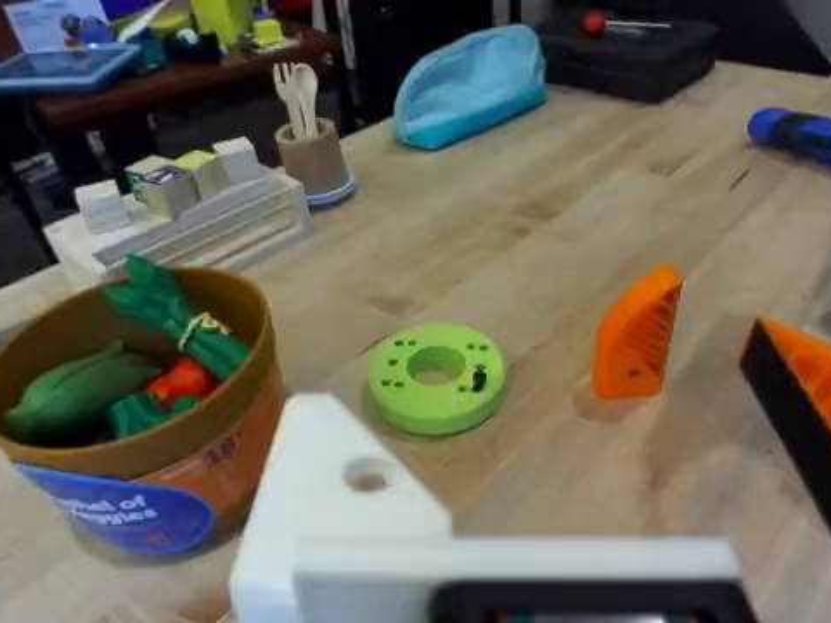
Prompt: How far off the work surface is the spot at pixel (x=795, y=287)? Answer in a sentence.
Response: Relative to the work surface, the height of the spot at pixel (x=795, y=287) is 0.0 cm.

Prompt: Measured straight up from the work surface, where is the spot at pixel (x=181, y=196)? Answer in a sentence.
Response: The spot at pixel (x=181, y=196) is 6.4 cm above the work surface.

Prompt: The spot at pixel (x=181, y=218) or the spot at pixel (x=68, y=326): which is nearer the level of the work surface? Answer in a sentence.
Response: Of the spot at pixel (x=181, y=218) and the spot at pixel (x=68, y=326), the spot at pixel (x=181, y=218) is lower.

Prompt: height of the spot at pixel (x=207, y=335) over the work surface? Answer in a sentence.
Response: The spot at pixel (x=207, y=335) is 8.6 cm above the work surface.

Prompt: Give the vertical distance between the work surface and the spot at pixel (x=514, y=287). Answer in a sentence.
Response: The spot at pixel (x=514, y=287) is 0.0 cm above the work surface.

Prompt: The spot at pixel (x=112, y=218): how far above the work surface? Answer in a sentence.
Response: Measured up from the work surface, the spot at pixel (x=112, y=218) is at 6.1 cm.

